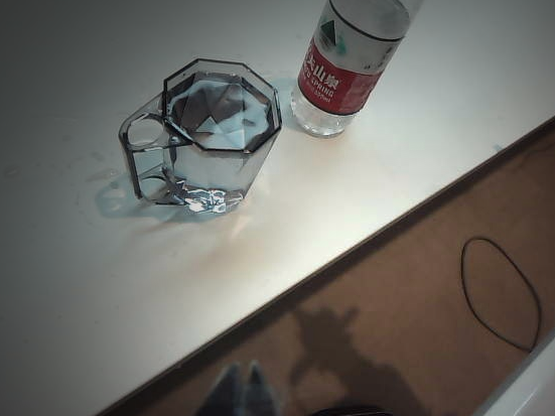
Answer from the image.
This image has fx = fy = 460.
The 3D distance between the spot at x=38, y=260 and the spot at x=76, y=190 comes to 6.1 cm.
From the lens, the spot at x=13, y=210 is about 34.4 cm away.
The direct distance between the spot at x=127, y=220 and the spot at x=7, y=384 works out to 13.1 cm.
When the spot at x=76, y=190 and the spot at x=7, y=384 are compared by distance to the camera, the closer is the spot at x=7, y=384.
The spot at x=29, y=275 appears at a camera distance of 32.5 cm.
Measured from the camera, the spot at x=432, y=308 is 109.2 cm away.
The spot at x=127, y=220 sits 36.0 cm from the camera.
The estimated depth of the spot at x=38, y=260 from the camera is 33.1 cm.
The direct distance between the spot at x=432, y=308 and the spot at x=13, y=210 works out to 96.8 cm.
